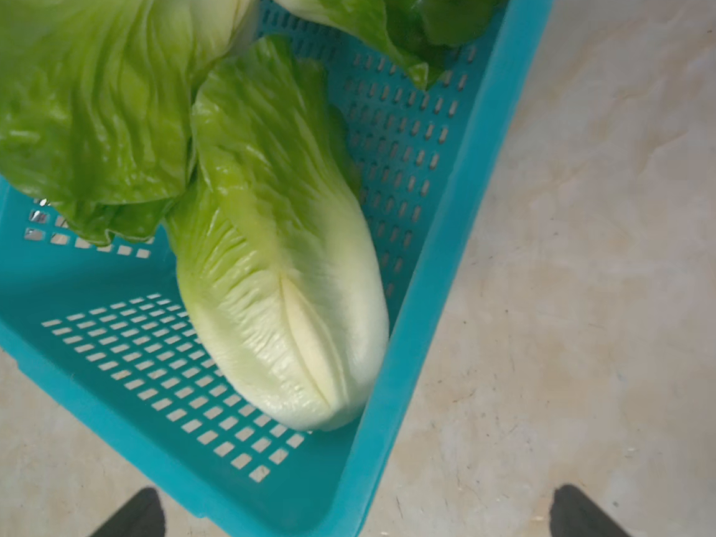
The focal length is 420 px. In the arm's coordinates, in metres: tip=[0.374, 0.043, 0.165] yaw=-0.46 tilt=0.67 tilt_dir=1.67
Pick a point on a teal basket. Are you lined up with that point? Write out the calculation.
Teal basket: at (80, 308)
Spot straight below the gripper: (466, 378)
Error right in the picture ≈ -0.211 m
Error up in the picture ≈ 0.034 m
Picture right, in the arm's axes = (cos(yaw), sin(yaw)) = (cos(-0.46), sin(-0.46)) = (0.896, -0.444)
Picture up, in the arm's axes = (-sin(yaw), cos(yaw)) = (0.444, 0.896)
Move = error right * picture right + error up * picture up = -0.211 * (0.896, -0.444) + 0.034 * (0.444, 0.896) = (-0.174, 0.124) m
Target = tip + move = (0.374, 0.043) + (-0.174, 0.124) = (0.200, 0.167) m
Length of the move = sqrt((-0.174)^2 + 0.124^2) = 0.214 m
Lined up (within 0.02 m)? 0.214 >= 0.02, so no
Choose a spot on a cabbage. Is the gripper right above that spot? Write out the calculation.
Cabbage: at (279, 277)
Spot straight below the gripper: (466, 378)
Error right in the picture ≈ -0.066 m
Error up in the picture ≈ 0.049 m
Picture right, in the arm's axes = (cos(yaw), sin(yaw)) = (cos(-0.46), sin(-0.46)) = (0.896, -0.444)
Picture up, in the arm's axes = (-sin(yaw), cos(yaw)) = (0.444, 0.896)
Move = error right * picture right + error up * picture up = -0.066 * (0.896, -0.444) + 0.049 * (0.444, 0.896) = (-0.037, 0.073) m
Target = tip + move = (0.374, 0.043) + (-0.037, 0.073) = (0.337, 0.116) m
Length of the move = sqrt((-0.037)^2 + 0.073^2) = 0.082 m
Lined up (within 0.02 m)? 0.082 >= 0.02, so no
